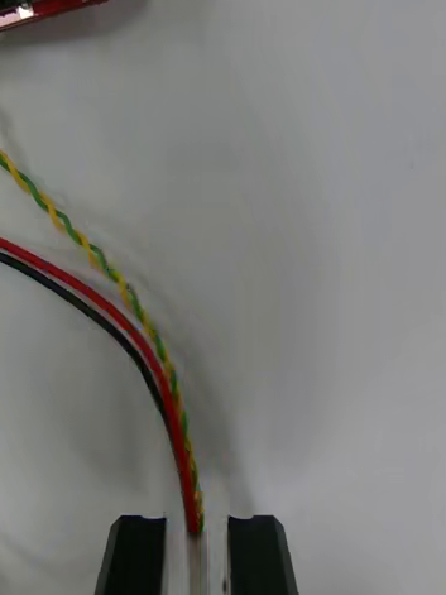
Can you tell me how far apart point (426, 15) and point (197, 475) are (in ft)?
0.349

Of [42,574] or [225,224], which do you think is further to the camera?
[42,574]

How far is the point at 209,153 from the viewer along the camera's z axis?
0.323ft

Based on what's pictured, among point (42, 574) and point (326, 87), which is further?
point (42, 574)

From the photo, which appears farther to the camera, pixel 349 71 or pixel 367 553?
pixel 367 553

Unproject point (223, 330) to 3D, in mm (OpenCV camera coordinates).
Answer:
(0, 7, 108)

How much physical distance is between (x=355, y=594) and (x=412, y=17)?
0.131 metres

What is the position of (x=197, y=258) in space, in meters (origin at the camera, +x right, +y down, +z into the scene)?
(-0.005, -0.008, 0.104)

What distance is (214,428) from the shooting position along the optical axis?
11.3 cm

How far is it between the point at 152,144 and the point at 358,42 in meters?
0.044

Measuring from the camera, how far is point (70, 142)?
97 millimetres

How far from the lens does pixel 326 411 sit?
0.113 metres

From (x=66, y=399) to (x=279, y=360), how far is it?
0.048 m

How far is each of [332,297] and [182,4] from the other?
0.065 m

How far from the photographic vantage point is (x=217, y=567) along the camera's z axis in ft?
0.398

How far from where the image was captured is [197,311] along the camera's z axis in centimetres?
10.6

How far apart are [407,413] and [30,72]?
107mm

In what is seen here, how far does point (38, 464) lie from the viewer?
0.115 metres

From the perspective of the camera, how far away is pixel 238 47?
0.308ft

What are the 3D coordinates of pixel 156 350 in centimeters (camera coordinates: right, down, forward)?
(-1.5, 1.1, 10.8)

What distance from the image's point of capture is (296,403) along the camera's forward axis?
112 mm
